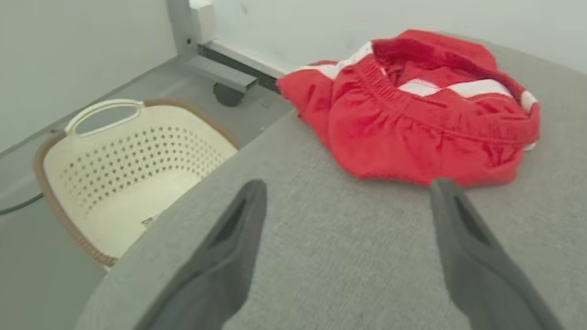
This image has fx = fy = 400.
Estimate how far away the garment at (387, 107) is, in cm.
32.4
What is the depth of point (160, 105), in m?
0.680
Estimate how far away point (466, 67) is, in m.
0.378
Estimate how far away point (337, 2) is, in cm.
74.1
